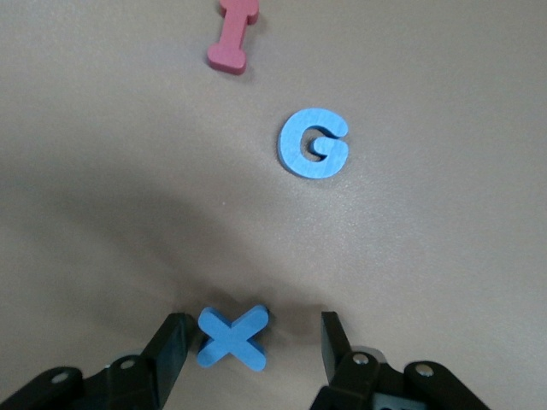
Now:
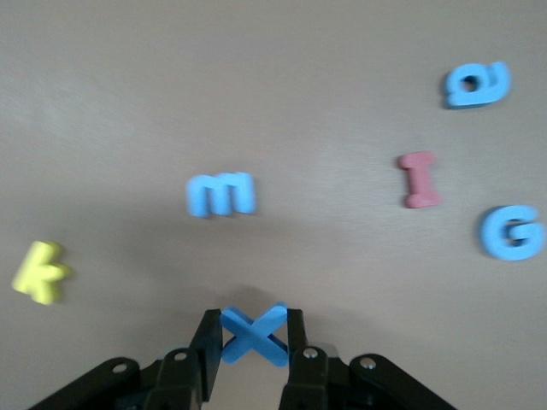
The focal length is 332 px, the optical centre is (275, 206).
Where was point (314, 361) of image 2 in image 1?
on the gripper
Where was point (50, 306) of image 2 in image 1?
out of view
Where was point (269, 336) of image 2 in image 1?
moved
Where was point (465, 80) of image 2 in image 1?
out of view
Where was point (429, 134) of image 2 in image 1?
out of view
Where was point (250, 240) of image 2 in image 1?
out of view
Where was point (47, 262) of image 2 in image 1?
out of view
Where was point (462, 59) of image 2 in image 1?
out of view
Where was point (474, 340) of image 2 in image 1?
[224, 255]
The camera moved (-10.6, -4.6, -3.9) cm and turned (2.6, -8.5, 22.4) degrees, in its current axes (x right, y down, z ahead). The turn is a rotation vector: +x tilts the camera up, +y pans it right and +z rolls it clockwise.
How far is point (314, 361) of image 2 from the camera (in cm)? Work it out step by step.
Same point in image 1: it moves with the camera, so can't triangulate
Depth by eye: about 11.1 cm
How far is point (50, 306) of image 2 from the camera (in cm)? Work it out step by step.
Same point in image 1: out of view, so can't triangulate
Depth by eye: about 20.3 cm
